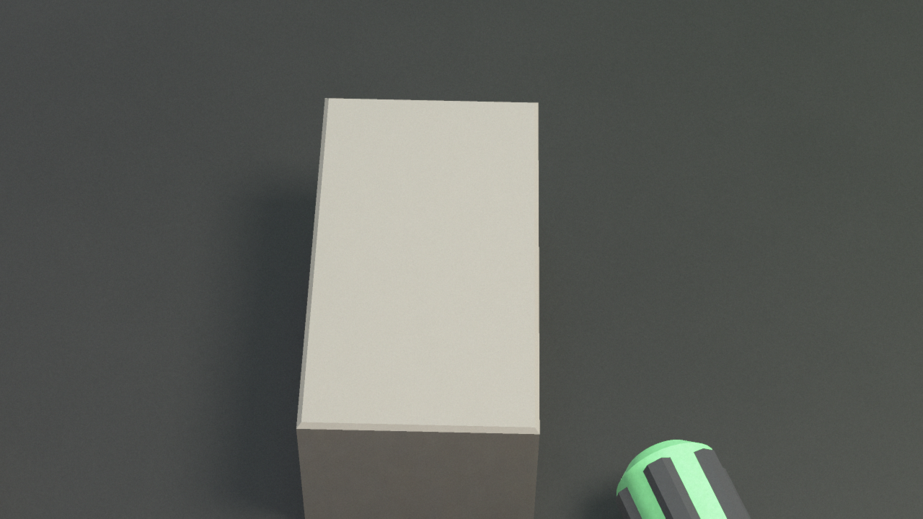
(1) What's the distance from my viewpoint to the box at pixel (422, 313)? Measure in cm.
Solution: 34.6
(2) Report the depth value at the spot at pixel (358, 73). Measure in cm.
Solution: 42.4
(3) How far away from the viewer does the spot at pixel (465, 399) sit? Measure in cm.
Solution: 33.5
